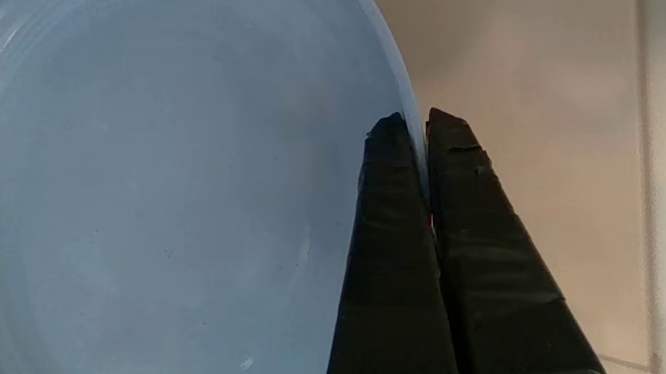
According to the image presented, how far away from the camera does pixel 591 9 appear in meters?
0.26

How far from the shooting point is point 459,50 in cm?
32.5

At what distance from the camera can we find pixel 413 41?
348 millimetres

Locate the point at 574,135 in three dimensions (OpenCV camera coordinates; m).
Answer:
(0.140, -0.030, 0.290)

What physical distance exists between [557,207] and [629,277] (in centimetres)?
5.8

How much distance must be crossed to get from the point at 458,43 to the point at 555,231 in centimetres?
13.6

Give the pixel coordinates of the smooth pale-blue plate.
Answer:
(109, 181)

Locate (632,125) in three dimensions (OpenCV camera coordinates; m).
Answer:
(0.160, -0.033, 0.263)

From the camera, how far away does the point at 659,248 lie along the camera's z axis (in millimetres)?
278

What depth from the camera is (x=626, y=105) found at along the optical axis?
0.26 m

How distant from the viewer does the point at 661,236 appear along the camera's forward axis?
0.27 metres

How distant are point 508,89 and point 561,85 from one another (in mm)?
35

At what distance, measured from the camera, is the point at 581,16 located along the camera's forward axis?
26.0 cm

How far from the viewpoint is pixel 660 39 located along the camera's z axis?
0.24m

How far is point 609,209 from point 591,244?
2.8 centimetres
